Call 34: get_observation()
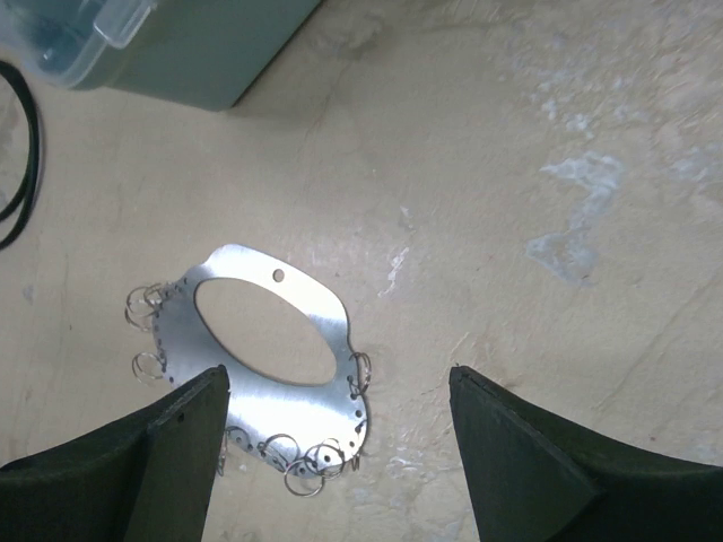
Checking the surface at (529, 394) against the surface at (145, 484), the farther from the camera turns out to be the surface at (529, 394).
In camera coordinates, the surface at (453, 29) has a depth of 0.248 m.
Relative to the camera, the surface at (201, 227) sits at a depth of 0.319 m.
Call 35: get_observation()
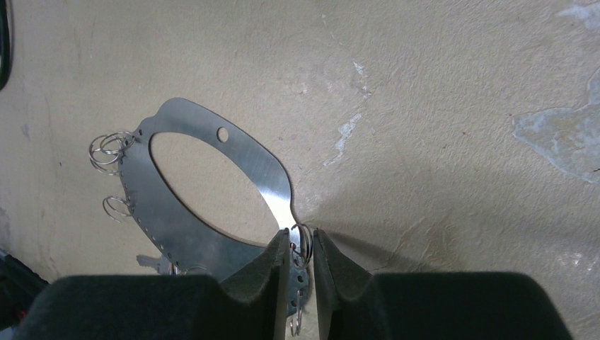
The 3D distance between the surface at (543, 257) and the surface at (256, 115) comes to 0.140 m.
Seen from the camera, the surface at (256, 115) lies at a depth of 0.163 m.
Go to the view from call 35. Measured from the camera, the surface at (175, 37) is 0.180 m away.
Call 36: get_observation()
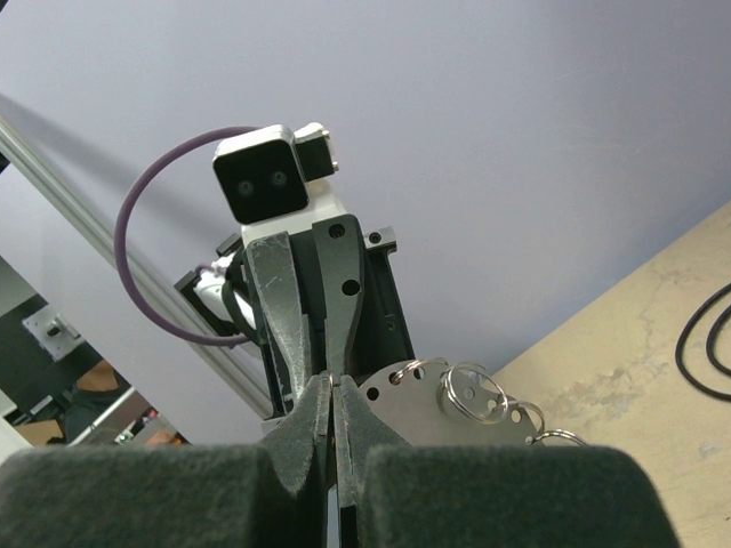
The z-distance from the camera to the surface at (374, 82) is 0.697 m.
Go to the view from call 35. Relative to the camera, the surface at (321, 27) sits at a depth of 0.137 m.
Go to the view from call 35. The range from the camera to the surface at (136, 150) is 0.219 m.
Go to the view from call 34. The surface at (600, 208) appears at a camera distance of 0.219 m.
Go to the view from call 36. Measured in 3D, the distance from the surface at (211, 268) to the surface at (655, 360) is 0.474 m.
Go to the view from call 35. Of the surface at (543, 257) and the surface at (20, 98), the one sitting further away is the surface at (20, 98).
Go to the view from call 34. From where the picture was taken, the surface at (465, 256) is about 0.245 m away.
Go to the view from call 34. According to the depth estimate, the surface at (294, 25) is 0.273 m from the camera.
